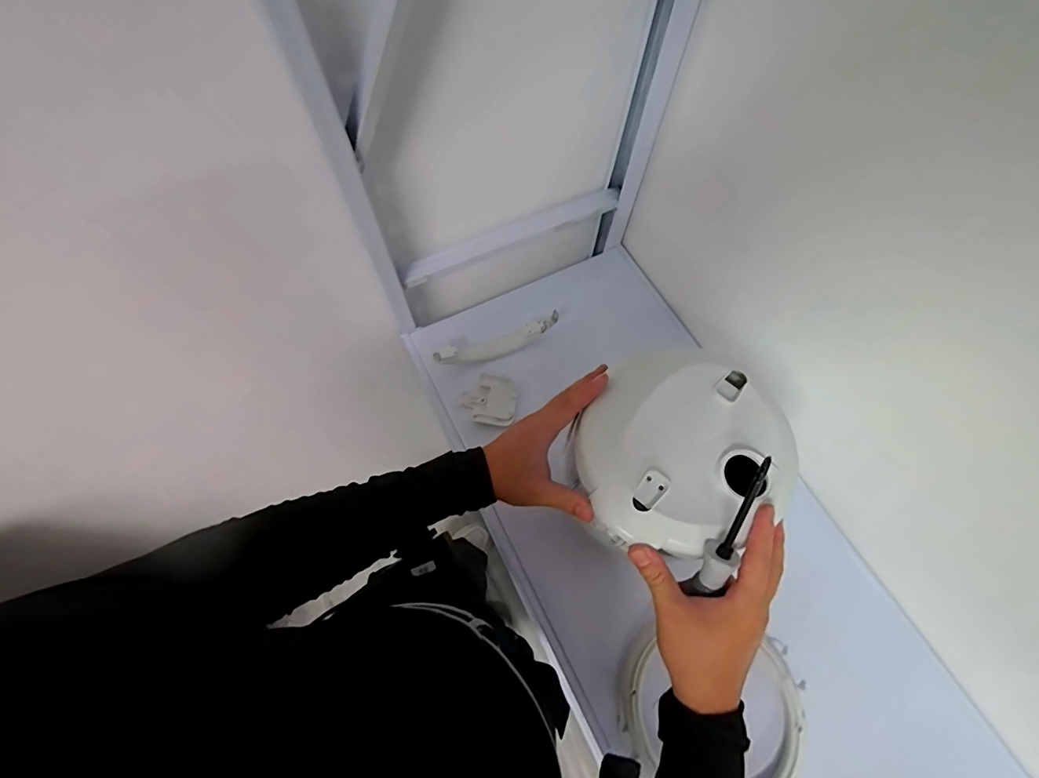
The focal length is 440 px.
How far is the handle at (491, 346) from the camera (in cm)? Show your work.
Opposite edges: (433, 360), (559, 318)
Real size ≈ 19.5 cm
Size in pixels = √((559 − 433)² + (360 − 318)²) = 133 px
Depth = focal length × real size / size in pixels = 440 × 19.5 / 133 = 64.5 cm
